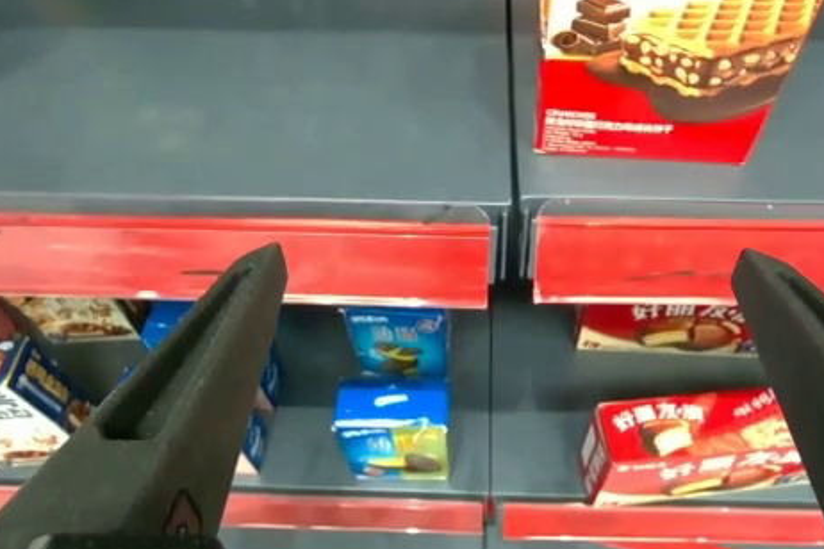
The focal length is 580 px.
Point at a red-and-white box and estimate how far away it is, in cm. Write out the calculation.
Location: (675, 36)
Edges: (542, 54), (792, 63)
Span in pixels = √((792 − 542)² + (63 − 54)²) = 250 px
Physical span ≈ 9.2 cm
Distance from the camera = focal length × physical span / span in pixels = 580 × 9.2 / 250 = 21.3 cm
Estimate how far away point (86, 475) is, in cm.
7.1
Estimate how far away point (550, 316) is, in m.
0.685
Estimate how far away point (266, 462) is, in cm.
59.1
